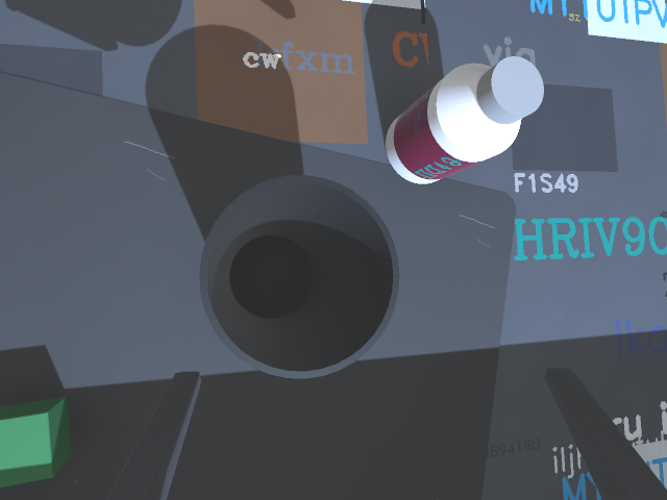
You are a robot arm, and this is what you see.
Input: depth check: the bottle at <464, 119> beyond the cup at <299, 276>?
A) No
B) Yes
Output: A
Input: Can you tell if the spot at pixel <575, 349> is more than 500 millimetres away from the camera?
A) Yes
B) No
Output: B
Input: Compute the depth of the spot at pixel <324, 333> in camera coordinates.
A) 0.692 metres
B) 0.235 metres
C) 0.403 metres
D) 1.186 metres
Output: B
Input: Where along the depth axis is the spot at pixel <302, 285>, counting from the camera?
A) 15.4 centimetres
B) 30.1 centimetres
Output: B
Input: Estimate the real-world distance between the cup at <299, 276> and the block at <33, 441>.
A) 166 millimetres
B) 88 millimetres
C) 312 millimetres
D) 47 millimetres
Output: A
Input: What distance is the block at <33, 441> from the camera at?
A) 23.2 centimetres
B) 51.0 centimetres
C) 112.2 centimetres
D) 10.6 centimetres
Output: A
